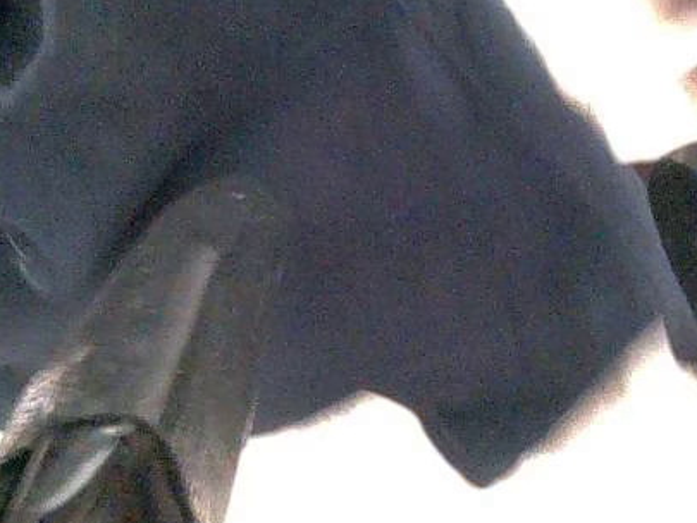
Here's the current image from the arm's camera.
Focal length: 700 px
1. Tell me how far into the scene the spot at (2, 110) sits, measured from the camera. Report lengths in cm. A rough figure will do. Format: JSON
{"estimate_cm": 10}
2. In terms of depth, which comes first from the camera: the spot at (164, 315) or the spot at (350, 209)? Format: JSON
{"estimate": "spot at (164, 315)"}
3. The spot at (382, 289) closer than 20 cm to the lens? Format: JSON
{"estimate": true}
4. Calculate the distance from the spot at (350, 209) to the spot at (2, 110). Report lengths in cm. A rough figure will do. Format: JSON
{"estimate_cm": 6}
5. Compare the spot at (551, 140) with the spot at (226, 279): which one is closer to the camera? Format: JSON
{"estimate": "spot at (226, 279)"}
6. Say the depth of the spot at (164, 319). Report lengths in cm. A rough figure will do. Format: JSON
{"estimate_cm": 6}
